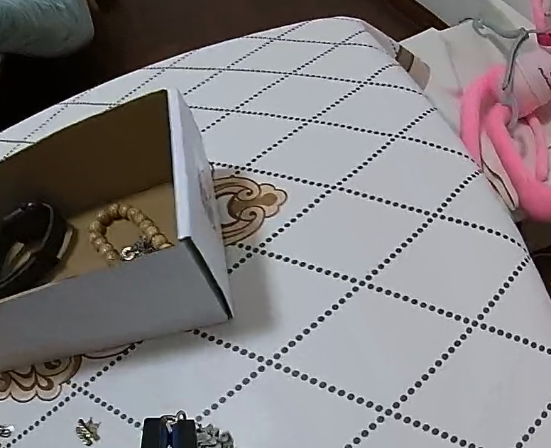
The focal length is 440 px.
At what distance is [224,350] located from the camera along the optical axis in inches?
8.37

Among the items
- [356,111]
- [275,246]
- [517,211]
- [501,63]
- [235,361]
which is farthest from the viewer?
[501,63]

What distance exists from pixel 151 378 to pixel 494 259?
195 millimetres

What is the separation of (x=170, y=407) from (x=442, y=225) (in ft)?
0.582

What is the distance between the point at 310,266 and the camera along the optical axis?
0.771ft

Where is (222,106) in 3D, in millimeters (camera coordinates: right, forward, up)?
(-38, 340, 94)

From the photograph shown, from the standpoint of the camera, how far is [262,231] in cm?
25.5

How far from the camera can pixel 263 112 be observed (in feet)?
1.068

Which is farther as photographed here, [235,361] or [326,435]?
[235,361]

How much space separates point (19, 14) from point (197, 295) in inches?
37.16

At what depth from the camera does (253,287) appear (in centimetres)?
23.3

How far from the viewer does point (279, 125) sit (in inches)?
12.28

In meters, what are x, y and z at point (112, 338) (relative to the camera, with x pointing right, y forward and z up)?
(-0.085, 0.213, -0.059)

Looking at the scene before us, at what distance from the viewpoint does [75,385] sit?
0.211m

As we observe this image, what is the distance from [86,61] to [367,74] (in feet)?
4.882

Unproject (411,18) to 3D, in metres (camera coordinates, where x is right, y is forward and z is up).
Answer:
(0.454, 1.230, 0.655)

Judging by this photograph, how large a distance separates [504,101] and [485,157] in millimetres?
126

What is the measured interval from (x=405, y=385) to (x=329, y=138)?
170 mm

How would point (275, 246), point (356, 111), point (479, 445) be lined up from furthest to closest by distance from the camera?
point (356, 111), point (275, 246), point (479, 445)

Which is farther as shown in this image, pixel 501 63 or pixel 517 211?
pixel 501 63

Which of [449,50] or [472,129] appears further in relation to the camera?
[449,50]

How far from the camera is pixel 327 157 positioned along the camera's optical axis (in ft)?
0.928

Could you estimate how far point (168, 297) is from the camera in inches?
7.68
